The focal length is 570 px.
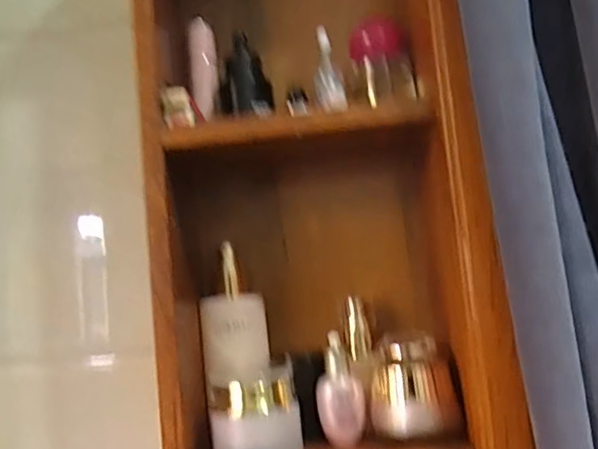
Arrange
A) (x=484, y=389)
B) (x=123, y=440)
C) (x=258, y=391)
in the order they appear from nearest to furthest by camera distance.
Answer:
(x=484, y=389) < (x=258, y=391) < (x=123, y=440)

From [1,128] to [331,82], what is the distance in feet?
1.430

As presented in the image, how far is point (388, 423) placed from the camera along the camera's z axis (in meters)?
0.397

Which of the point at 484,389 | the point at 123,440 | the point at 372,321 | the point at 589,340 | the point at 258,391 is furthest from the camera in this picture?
the point at 123,440

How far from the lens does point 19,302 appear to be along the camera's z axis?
0.631m

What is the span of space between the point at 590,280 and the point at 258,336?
0.239 meters

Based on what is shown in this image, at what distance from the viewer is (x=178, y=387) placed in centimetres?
37.8

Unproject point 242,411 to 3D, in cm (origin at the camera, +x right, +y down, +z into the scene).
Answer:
(-3.9, 12.8, 39.1)

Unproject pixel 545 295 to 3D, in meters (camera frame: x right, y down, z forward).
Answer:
(0.138, 0.040, 0.324)

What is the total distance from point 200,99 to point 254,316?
0.187 metres

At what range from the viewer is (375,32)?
445 mm

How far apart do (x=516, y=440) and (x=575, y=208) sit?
5.62 inches

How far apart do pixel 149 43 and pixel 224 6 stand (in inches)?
4.98

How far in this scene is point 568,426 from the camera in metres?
0.312

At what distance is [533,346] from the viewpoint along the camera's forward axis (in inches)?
12.81

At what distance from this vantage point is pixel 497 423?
35.0 cm

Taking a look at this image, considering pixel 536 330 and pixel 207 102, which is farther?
pixel 207 102

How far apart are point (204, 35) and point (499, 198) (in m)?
0.292

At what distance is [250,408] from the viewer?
39.2 cm

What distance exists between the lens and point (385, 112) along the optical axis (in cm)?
40.2

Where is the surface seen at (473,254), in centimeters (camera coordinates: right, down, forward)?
(11.0, 1.9, 36.3)

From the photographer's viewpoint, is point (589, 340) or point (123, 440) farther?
point (123, 440)

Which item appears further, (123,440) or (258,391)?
(123,440)
